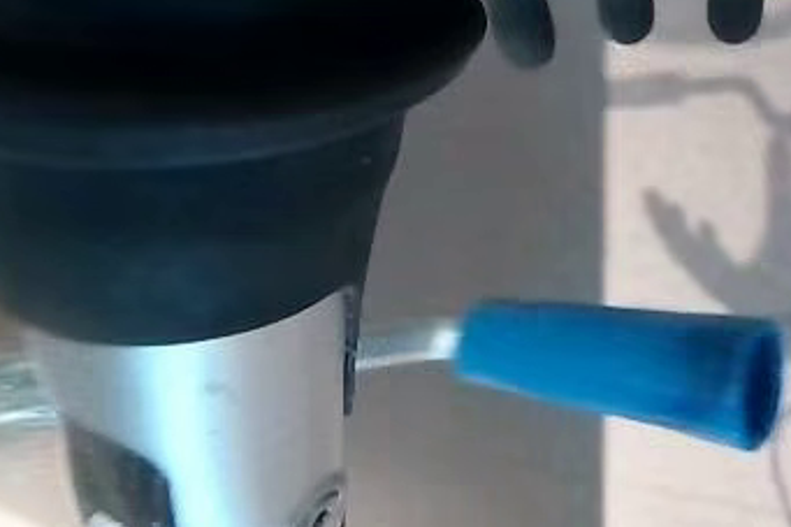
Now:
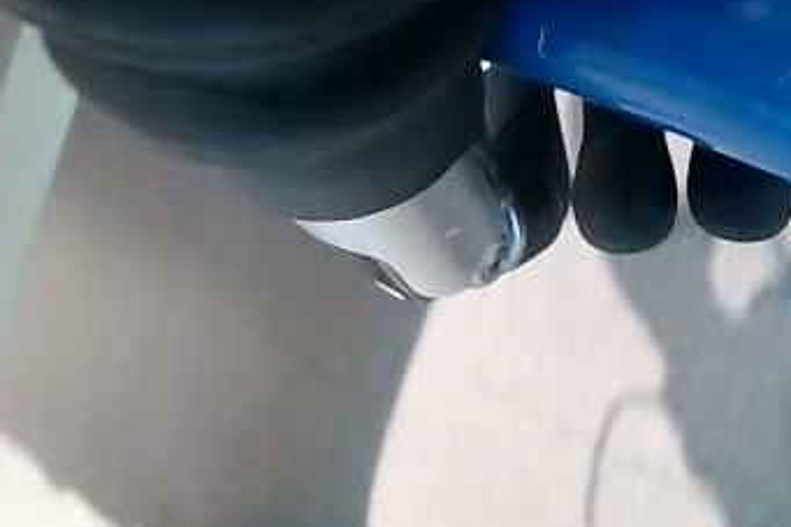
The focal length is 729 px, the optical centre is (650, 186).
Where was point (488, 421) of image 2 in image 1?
[679, 520]
